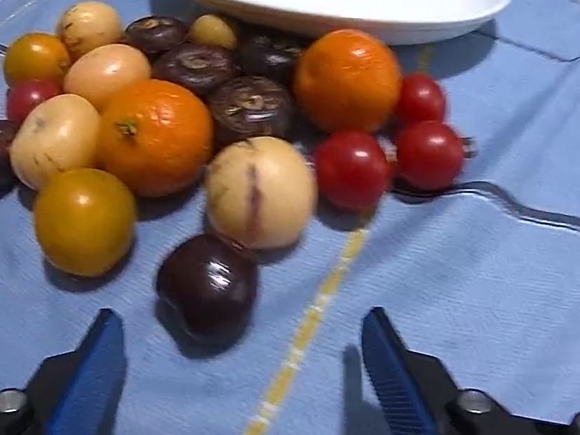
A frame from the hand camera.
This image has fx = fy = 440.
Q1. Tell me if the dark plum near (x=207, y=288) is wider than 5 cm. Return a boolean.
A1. False

